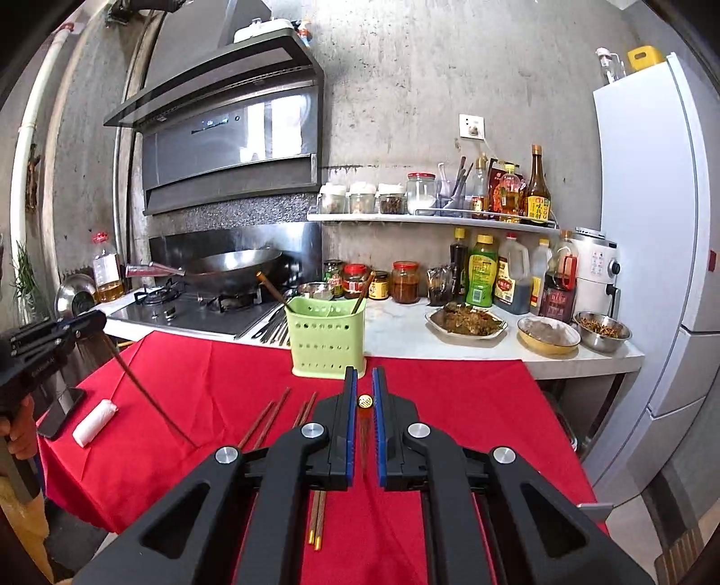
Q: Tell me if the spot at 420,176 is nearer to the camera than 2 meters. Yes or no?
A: Yes.
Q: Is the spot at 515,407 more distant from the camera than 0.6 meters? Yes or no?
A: No.
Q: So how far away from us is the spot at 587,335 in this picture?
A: 0.578 meters.
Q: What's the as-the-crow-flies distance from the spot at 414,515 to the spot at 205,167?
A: 1.203 meters.
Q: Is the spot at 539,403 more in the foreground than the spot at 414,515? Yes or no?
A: No.
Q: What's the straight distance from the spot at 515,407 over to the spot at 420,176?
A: 0.666 meters.
